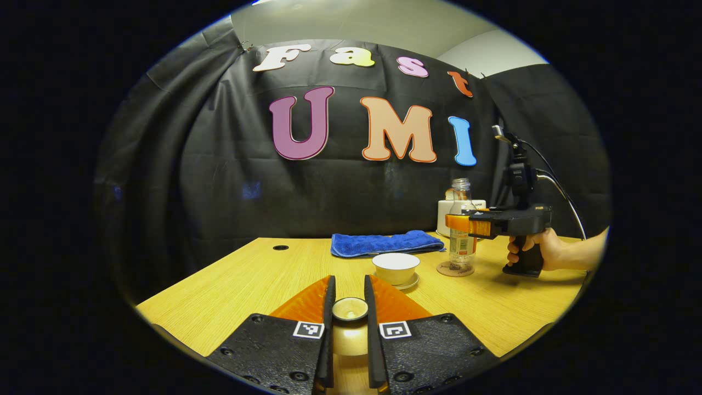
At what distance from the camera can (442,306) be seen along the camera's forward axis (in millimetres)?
192

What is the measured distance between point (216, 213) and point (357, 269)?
57.9cm

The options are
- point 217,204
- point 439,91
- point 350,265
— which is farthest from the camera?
point 439,91

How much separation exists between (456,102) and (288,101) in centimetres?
83.0

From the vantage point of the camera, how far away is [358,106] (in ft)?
1.976

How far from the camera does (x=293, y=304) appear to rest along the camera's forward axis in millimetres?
91

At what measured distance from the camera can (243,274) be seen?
0.295 m

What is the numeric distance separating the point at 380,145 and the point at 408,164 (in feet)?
0.459

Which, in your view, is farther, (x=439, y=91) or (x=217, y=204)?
(x=439, y=91)

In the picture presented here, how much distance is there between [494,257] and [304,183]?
682mm

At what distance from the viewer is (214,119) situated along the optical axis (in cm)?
49.3

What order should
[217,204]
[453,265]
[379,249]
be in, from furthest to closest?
1. [217,204]
2. [379,249]
3. [453,265]

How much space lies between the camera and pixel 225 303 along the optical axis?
174 mm

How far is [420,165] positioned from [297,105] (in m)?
0.560

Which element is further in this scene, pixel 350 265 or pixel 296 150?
pixel 296 150

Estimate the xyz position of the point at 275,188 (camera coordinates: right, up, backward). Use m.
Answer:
(-0.288, 0.057, -0.623)

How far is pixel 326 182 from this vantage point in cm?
63.7

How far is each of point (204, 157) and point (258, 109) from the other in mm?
323

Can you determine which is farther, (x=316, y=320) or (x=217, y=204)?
(x=217, y=204)

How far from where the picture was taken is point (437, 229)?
2.220ft

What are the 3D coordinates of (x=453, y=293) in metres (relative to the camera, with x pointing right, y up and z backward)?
(0.175, -0.179, -0.223)

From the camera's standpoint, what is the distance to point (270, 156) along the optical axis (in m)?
0.609

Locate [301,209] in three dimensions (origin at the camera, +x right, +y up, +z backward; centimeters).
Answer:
(-18.5, -3.6, -64.6)
